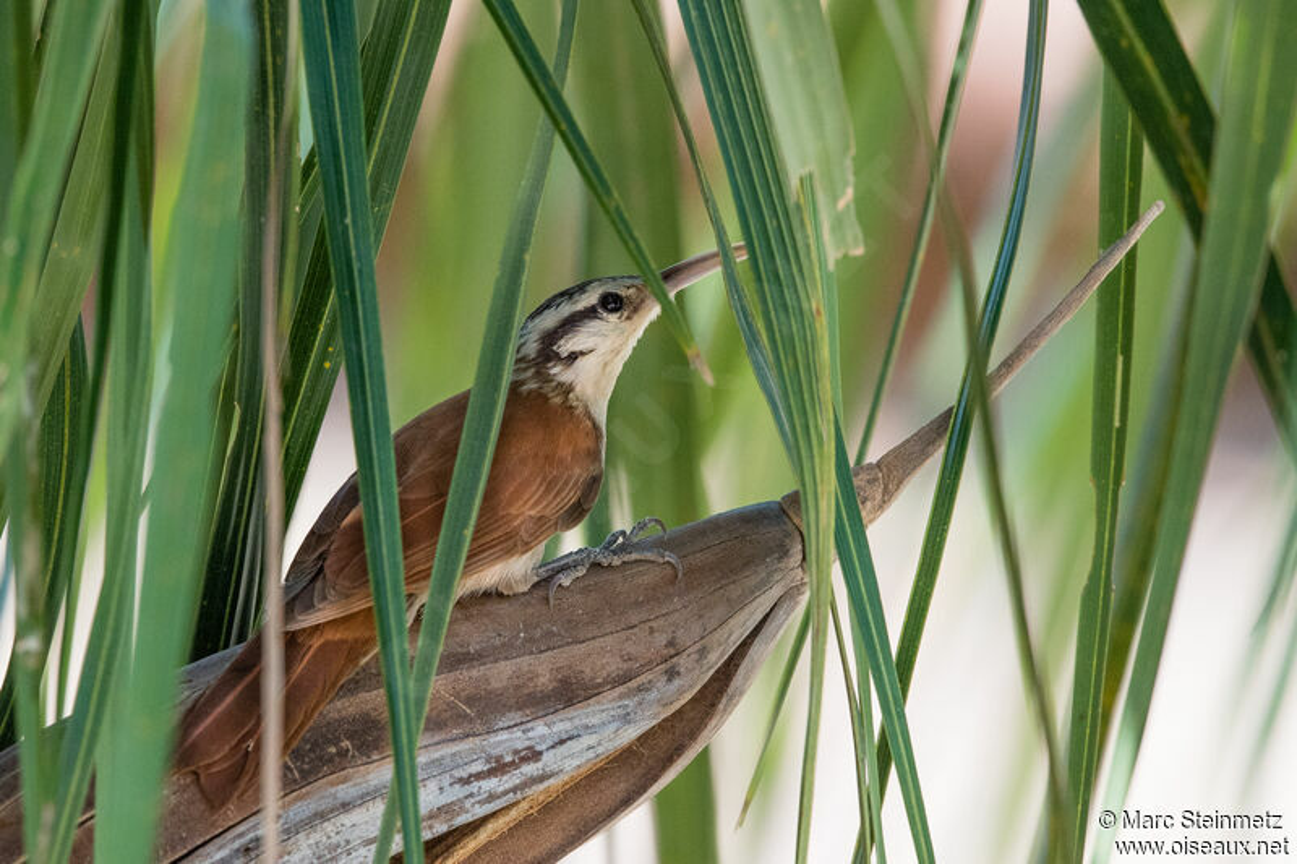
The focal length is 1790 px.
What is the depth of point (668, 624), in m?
0.442
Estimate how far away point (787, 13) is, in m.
0.292
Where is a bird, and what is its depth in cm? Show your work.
Pixel: (498, 545)
Endpoints: (177, 774), (741, 248)
Apparent size = sqrt((741 - 177)^2 + (774 - 248)^2) = 771 px
True size: about 20.0 cm
Distance from the camera = focal length * true size / apparent size = 1790 * 20.0 / 771 = 46.4 cm
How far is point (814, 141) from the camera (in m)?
0.293
